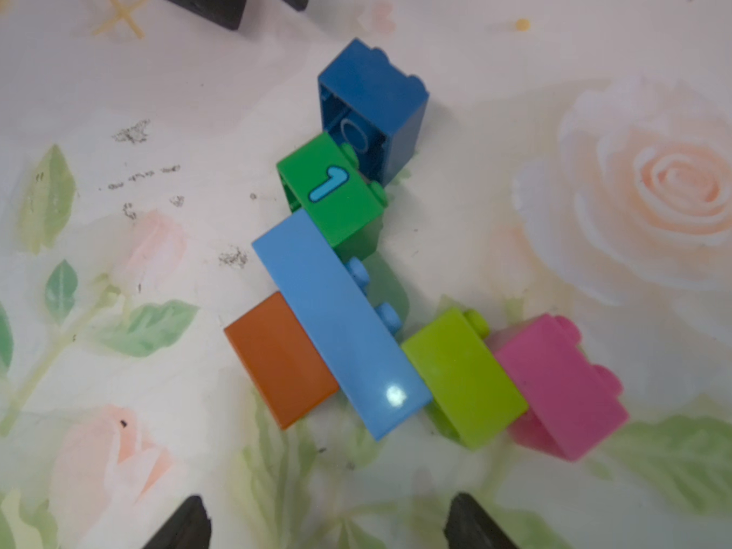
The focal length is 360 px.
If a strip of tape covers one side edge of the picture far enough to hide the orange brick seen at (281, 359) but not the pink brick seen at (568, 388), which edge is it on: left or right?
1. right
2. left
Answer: 2
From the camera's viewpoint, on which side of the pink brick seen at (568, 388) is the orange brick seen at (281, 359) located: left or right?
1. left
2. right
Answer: 1
